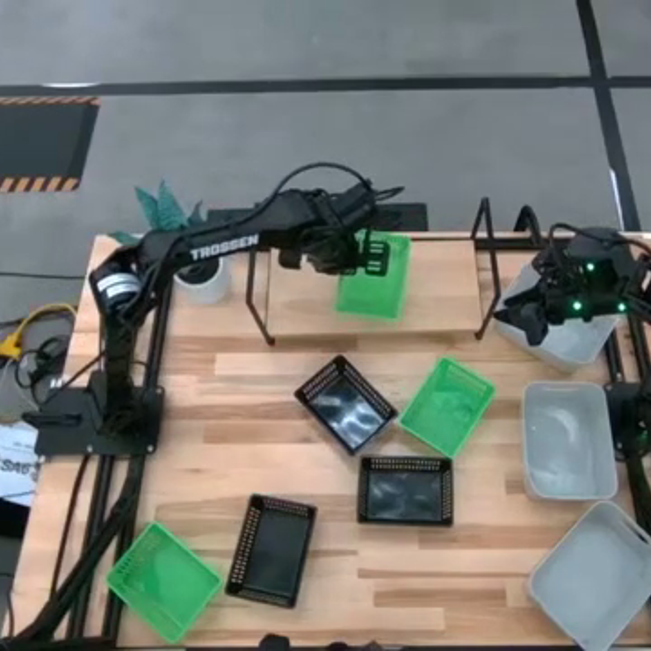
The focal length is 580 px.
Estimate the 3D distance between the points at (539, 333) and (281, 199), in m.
0.40
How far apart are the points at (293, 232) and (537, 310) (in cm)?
34.9
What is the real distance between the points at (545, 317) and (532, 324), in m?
0.03
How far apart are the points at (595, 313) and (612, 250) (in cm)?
11.7
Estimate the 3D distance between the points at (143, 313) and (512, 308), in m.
0.51
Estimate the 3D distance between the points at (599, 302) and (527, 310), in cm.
10.2
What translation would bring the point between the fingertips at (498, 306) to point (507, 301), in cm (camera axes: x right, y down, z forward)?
1.7, -0.9, 1.3
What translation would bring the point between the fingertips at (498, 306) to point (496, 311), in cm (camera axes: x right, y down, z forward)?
-0.9, 0.9, -3.1
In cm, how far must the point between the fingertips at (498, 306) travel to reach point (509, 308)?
5.5
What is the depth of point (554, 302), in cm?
83.4
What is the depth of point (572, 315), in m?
0.83
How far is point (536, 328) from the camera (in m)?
0.79
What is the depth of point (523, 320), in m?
0.80
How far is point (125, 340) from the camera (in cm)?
80.0
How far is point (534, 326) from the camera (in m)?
0.79
